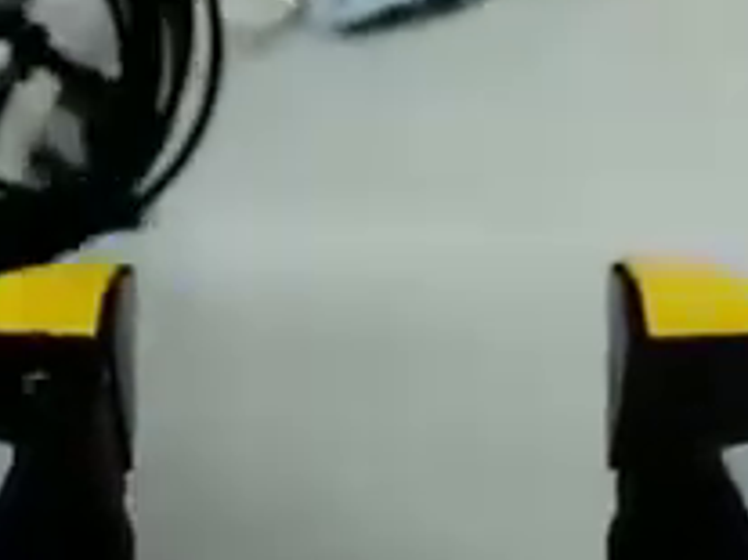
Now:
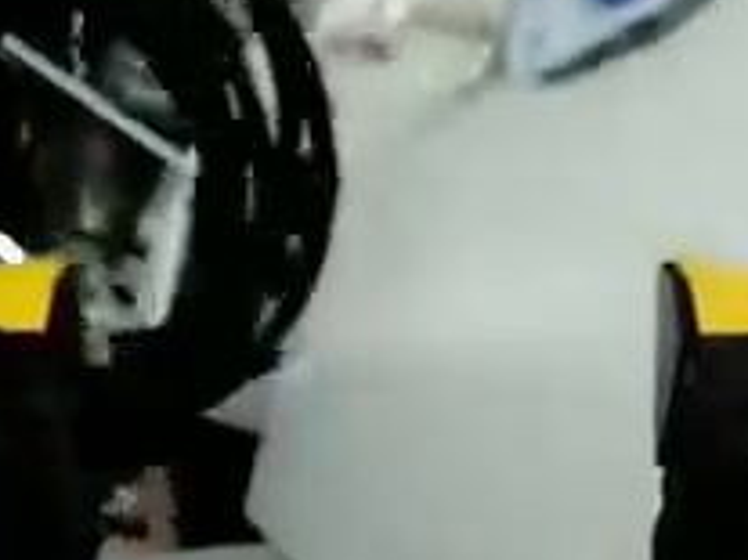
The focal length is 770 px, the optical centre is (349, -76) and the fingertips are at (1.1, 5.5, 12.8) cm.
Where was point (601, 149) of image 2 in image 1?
[386, 104]
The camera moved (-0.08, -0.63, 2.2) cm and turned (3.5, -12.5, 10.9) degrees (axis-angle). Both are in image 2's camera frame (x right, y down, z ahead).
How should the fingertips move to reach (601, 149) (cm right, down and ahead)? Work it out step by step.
In image 1: (386, 104)
Lens distortion: too large to triangulate
Estimated depth ≈ 34.0 cm
Right of the camera ≈ 11.9 cm
Down from the camera ≈ 10.7 cm
Offset = (right, down, depth) - fingertips = (11.9, 10.7, 34.0) - (1.1, 5.5, 12.8) = (10.8, 5.2, 21.2) cm
Would closing now pinch that exact spot? no
